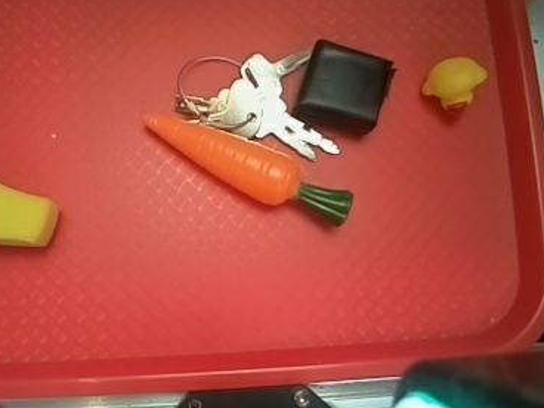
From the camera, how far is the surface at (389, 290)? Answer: 29.3 cm
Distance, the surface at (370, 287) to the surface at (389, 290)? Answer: 1.2 cm
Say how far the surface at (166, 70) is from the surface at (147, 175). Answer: 6.6 cm
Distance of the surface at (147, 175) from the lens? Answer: 28.8 cm
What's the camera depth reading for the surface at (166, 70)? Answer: 30.0 cm
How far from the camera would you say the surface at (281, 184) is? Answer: 28.0 cm
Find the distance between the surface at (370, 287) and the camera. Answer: 29.2 cm
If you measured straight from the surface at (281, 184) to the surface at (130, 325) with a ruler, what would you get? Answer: 11.9 cm
